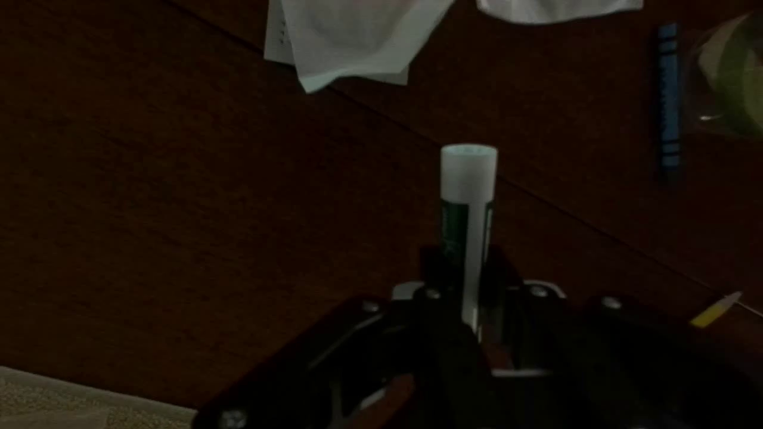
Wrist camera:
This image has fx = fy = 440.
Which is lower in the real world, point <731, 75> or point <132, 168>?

Point <132, 168>.

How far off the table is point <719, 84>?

0.019m.

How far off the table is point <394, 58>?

0.017m.

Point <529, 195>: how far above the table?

0.000m.

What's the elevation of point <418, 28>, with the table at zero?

0.021m.

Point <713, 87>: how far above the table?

0.016m.

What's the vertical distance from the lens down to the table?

0.206m.

